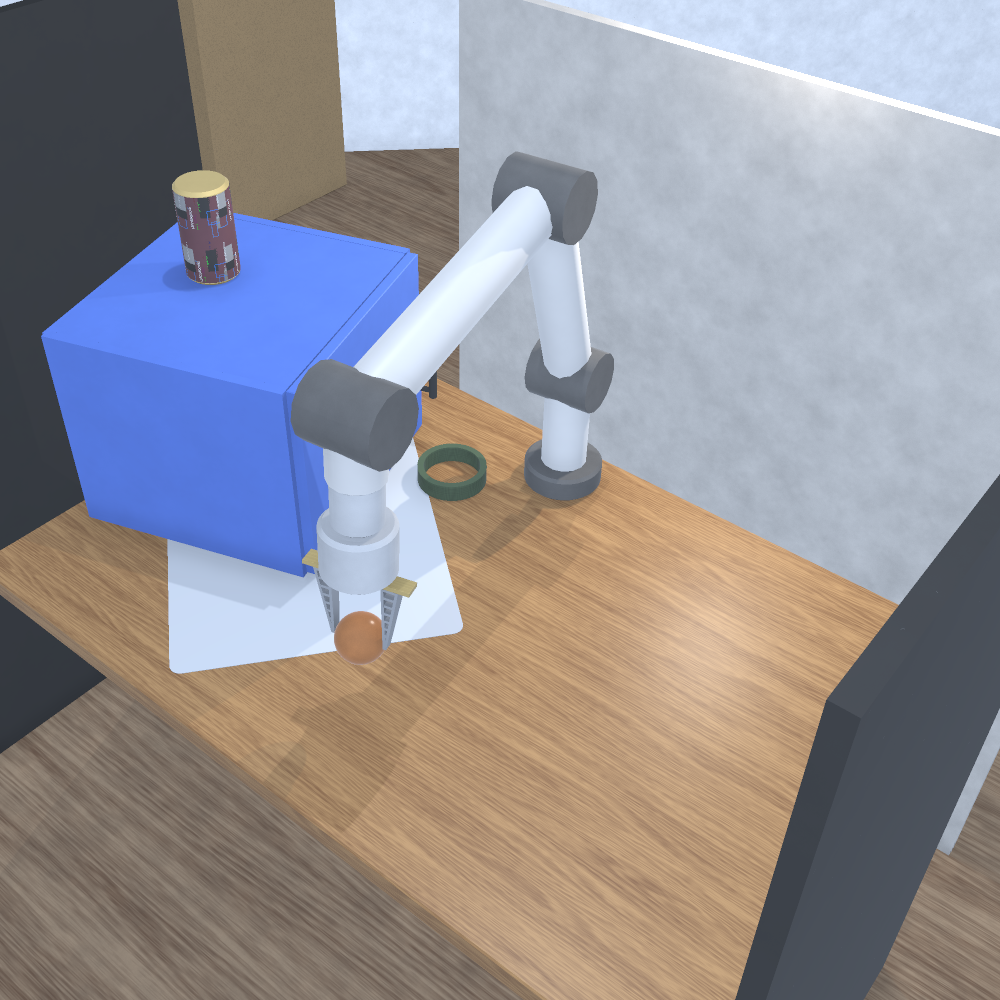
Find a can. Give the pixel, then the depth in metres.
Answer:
[206,227], 1.410 metres

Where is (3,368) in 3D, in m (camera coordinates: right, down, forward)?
(-0.741, -0.196, 1.792)

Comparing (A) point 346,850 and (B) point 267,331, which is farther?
(B) point 267,331

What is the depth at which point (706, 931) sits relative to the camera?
3.695 feet

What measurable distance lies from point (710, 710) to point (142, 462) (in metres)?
0.729

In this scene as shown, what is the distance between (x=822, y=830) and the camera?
0.692m

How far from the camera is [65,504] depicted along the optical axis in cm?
200.4

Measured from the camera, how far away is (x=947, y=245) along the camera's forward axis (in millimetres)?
1473

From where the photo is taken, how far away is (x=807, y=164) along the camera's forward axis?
60.52 inches

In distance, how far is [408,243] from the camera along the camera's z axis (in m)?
3.568

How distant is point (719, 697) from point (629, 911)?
0.291 metres

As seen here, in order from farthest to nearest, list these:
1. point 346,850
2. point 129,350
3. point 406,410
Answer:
1. point 129,350
2. point 346,850
3. point 406,410

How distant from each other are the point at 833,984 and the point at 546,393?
746 mm

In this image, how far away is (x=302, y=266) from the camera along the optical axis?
1.503 metres

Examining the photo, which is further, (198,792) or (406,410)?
(198,792)

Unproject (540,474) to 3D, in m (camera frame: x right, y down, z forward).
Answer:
(0.053, -0.034, 1.581)

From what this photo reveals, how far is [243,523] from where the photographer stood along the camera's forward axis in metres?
1.449

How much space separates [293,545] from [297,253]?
37.8cm
